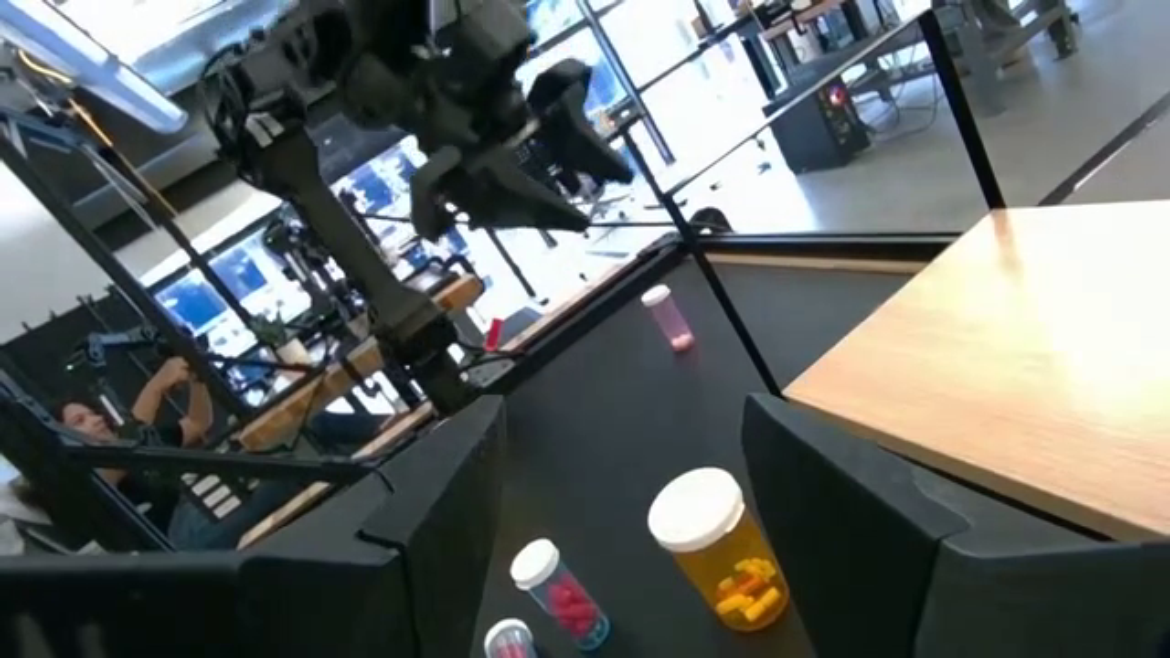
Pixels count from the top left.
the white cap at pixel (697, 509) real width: 4.3 centimetres
